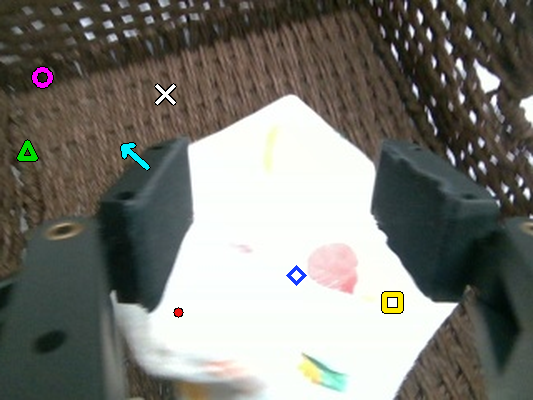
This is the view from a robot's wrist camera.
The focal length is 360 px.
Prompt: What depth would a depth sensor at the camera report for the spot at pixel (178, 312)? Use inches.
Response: 7.1

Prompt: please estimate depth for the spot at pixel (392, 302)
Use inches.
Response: 7.8

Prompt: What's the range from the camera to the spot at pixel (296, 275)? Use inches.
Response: 7.7

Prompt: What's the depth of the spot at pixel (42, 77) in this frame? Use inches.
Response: 8.8

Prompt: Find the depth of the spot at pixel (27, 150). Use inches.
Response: 8.1

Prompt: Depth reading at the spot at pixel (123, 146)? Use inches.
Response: 8.4

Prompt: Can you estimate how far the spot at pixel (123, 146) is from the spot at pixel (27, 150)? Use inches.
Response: 2.2

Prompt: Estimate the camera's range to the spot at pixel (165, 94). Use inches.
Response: 8.9

